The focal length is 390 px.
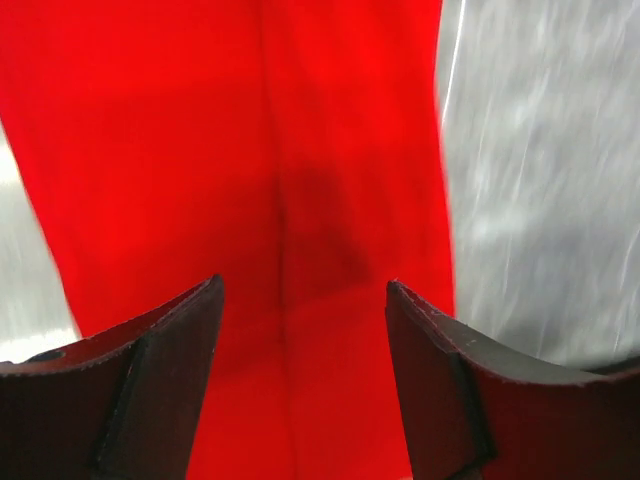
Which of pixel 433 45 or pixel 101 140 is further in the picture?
pixel 433 45

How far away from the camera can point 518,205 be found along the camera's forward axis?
0.28 m

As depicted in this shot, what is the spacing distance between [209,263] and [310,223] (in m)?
0.06

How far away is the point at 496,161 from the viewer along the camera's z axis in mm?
264

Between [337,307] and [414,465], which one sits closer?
[414,465]

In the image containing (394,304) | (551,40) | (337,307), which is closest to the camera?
(394,304)

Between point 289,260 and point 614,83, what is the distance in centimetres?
29.5

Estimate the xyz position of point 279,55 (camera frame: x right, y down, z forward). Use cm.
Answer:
(-1.9, -9.2, 19.2)

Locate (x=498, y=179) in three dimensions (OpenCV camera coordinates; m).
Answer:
(0.123, -0.043, 0.266)

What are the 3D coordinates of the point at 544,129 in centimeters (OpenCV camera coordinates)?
(16.2, -8.1, 27.8)

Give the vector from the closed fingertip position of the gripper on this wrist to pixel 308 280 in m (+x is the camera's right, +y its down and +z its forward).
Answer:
(0.000, 0.003, 0.066)

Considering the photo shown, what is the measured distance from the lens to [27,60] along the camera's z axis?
15.6cm

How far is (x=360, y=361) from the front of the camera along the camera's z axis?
0.24 m

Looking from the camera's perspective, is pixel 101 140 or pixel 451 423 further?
pixel 101 140

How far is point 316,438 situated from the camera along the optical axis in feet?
0.76

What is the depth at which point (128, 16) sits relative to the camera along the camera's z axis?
0.546 feet

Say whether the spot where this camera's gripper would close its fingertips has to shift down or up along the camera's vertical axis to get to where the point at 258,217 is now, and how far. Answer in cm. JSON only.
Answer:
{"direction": "up", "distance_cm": 3.0}

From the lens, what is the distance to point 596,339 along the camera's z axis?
0.33m

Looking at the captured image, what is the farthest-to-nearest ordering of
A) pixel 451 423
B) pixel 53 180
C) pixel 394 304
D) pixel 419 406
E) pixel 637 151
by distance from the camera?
pixel 637 151 > pixel 53 180 > pixel 394 304 > pixel 419 406 > pixel 451 423

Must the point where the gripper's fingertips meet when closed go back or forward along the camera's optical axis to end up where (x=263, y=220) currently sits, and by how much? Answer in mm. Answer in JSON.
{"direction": "forward", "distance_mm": 51}

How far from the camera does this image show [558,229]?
29.7cm

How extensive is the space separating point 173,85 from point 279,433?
0.19 meters

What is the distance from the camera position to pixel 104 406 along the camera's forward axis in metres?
0.07

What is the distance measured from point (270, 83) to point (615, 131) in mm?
286

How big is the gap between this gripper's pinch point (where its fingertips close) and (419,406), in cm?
6.3

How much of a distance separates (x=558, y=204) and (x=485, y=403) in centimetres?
28.4

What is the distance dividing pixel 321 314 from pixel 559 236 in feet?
0.67
